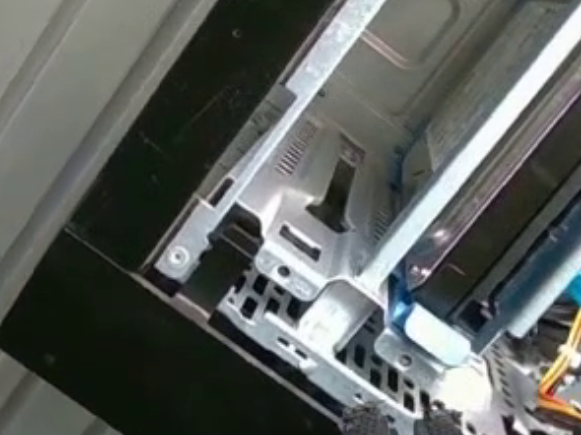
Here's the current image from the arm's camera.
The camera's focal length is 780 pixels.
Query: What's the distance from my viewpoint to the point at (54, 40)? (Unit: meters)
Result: 0.35 metres
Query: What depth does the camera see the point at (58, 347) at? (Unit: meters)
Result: 0.19 metres
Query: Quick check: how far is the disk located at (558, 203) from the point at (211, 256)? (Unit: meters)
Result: 0.08 metres
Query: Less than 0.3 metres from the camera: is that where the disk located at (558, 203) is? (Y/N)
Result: Y
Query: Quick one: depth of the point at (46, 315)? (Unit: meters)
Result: 0.18 metres
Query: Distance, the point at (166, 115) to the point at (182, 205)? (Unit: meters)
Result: 0.02 metres
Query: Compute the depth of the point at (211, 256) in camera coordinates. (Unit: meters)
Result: 0.18 metres
